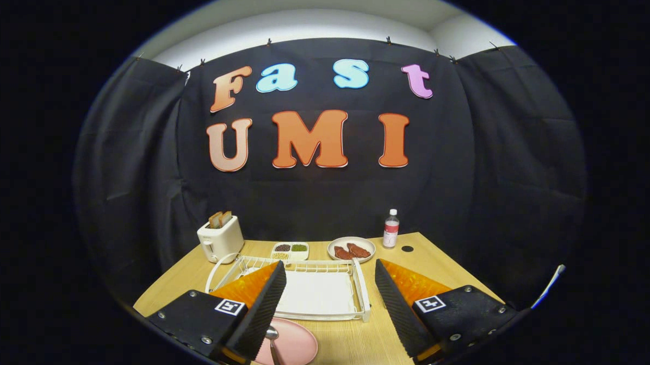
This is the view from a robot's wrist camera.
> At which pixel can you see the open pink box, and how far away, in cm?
I don't see an open pink box.
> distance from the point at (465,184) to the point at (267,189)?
~105.7 centimeters.
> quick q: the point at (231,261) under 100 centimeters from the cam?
Yes.
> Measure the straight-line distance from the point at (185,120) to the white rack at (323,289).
~115.2 centimeters.
